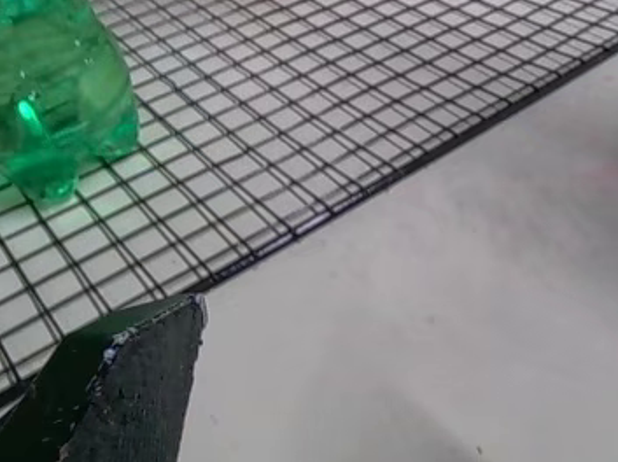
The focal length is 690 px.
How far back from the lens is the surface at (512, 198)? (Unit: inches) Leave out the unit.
7.6
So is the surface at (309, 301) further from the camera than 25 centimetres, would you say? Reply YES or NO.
NO
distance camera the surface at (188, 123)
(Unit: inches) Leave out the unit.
9.7
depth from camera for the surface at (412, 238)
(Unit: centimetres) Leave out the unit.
18.7
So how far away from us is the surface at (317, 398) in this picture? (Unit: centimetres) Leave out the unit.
15.2
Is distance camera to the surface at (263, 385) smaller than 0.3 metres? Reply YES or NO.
YES
